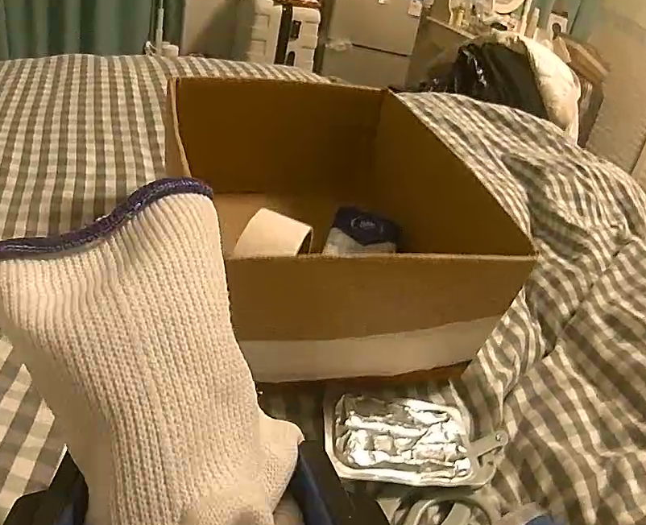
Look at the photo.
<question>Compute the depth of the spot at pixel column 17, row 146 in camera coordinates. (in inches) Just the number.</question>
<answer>16.5</answer>
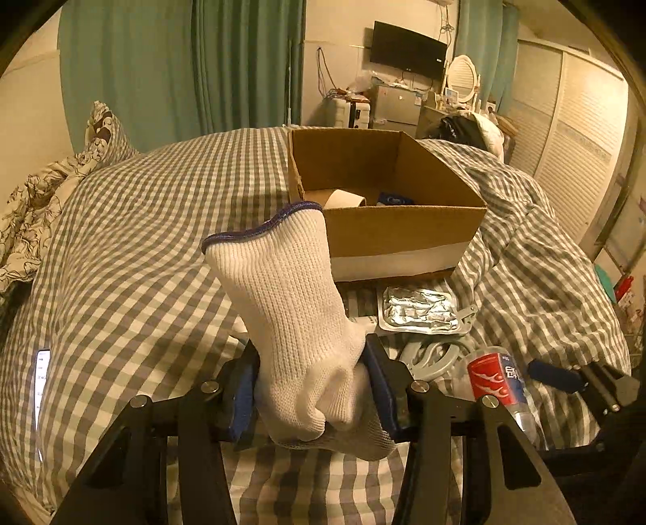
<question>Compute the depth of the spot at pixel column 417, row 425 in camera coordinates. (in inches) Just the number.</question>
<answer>2.4</answer>
